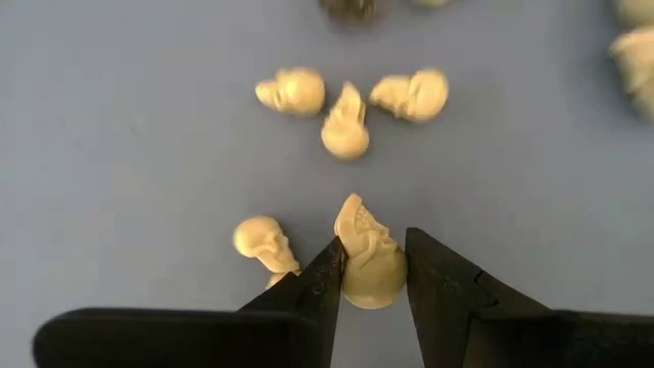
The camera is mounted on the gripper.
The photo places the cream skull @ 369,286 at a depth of 9.0 centimeters.
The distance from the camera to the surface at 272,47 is 12.6 centimeters.
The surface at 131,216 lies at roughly 13.3 centimeters from the camera.
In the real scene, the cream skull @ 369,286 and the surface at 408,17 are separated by 9.5 centimeters, point to point.
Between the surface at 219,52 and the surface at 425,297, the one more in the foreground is the surface at 425,297.
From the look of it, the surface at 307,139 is 12.4 centimeters from the camera.
